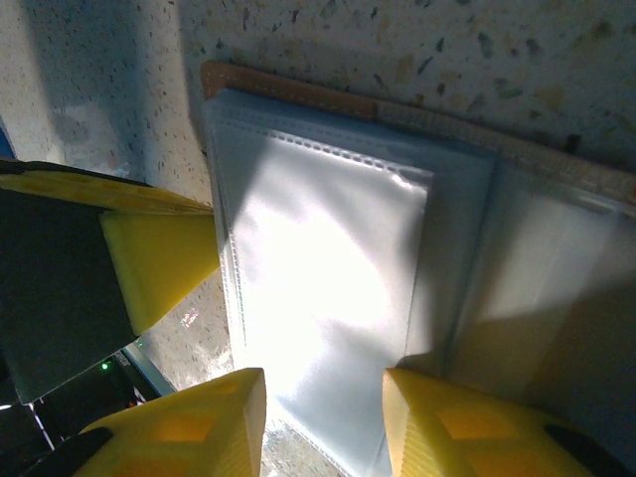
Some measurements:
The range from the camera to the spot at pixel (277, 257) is 10 cm.
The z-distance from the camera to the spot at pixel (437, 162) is 6 cm.
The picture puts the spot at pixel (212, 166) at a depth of 11 cm.
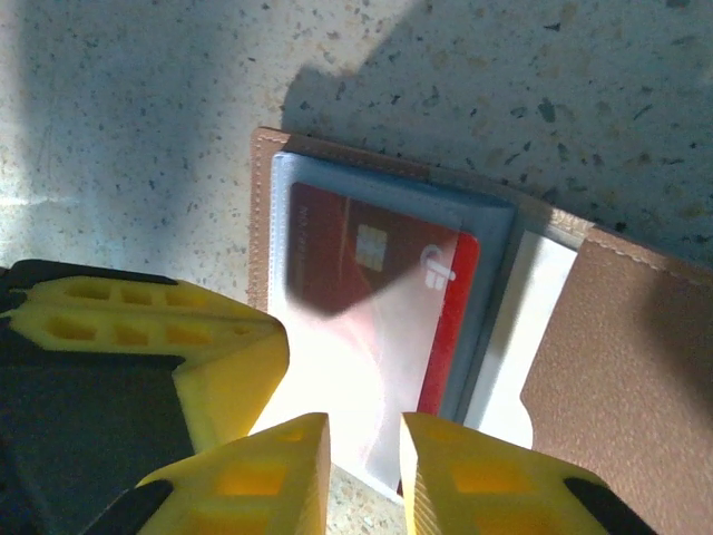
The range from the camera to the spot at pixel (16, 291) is 10 cm.
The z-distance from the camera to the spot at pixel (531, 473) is 6 cm.
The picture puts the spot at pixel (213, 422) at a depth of 10 cm.
